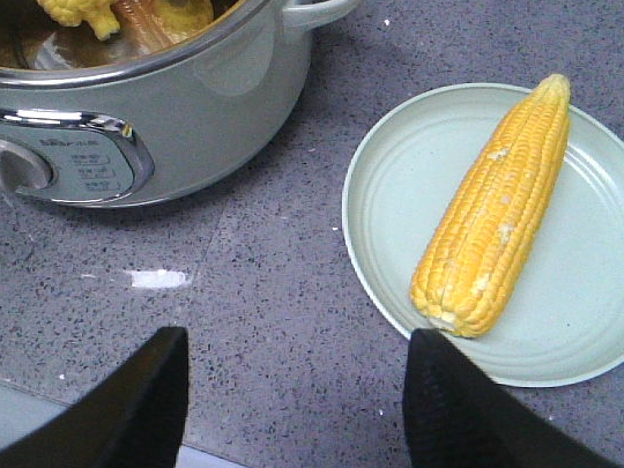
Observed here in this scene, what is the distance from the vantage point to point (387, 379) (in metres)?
0.34

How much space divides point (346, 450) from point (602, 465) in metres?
0.26

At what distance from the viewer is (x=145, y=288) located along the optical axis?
1.151ft

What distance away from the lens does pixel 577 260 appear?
362 mm

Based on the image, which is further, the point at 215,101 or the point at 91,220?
the point at 91,220

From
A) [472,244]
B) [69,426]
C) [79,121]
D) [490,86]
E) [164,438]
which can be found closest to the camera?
[69,426]

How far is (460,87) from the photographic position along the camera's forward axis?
0.39 meters

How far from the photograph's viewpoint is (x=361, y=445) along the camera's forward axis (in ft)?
1.05

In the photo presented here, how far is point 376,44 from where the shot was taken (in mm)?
438

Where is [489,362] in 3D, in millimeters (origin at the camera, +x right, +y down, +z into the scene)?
(100, 73, 328)

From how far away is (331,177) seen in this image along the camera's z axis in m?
0.39

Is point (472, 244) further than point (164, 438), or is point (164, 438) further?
point (472, 244)

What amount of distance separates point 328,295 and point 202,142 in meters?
0.12

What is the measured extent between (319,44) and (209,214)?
6.41 inches

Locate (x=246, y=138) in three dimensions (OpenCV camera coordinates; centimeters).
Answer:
(-3.8, -5.7, 33.5)

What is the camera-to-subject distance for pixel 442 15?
45.4 cm

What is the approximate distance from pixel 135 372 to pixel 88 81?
0.628 feet

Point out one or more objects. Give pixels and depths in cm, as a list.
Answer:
- pale green plate (614, 280): 35.3 cm
